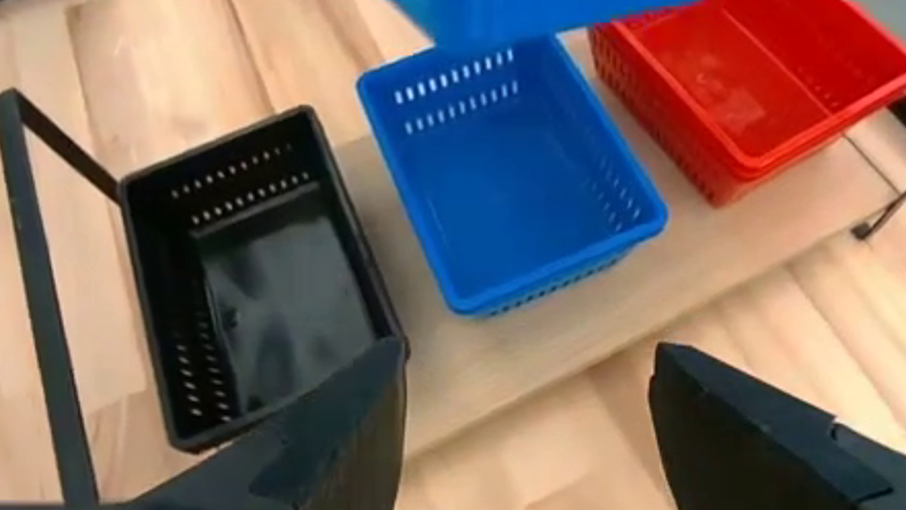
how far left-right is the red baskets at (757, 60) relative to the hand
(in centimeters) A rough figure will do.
right: 17

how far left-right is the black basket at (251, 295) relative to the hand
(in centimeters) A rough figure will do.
left: 14

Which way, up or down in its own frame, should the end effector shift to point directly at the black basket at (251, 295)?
down

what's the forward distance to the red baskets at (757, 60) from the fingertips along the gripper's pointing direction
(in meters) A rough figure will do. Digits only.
0.34

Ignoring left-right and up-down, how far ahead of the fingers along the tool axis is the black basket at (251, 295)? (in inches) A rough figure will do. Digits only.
10

